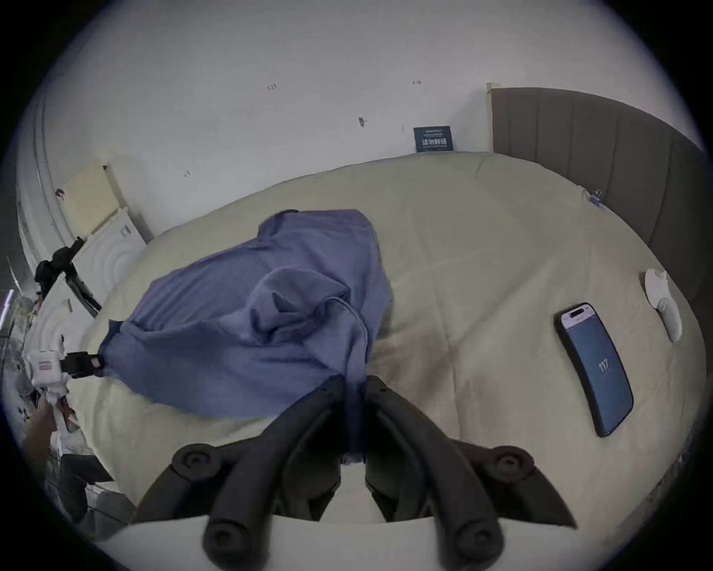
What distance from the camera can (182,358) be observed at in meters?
0.202

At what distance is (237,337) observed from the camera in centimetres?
21.9

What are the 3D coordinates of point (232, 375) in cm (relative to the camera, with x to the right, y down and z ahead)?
(-12.9, 9.3, 18.3)

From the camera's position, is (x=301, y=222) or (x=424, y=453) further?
(x=301, y=222)

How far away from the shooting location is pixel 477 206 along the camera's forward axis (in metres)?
0.336

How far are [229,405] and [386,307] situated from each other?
0.195 m

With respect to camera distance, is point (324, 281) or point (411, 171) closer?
point (324, 281)

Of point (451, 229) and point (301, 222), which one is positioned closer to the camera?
point (451, 229)

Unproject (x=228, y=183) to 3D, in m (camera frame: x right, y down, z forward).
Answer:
(-0.677, -0.543, 0.903)

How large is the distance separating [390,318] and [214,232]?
65.0cm

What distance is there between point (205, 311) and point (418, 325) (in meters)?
0.306

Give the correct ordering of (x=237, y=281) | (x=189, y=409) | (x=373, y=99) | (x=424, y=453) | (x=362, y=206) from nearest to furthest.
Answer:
(x=424, y=453) < (x=189, y=409) < (x=237, y=281) < (x=362, y=206) < (x=373, y=99)

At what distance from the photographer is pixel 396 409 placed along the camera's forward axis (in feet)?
0.241

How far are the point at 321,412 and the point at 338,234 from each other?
270 millimetres

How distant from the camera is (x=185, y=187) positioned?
0.880m

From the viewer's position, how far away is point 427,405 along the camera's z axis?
0.500 feet

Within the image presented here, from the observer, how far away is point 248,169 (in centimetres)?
86.4

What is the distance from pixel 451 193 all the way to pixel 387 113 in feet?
2.100

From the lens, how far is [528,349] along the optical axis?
0.155 meters

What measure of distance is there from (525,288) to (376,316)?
0.182 meters

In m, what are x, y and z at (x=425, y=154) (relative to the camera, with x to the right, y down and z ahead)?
(0.288, -0.551, 0.746)

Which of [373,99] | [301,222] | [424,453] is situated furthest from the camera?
[373,99]

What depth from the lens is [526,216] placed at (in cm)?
28.3
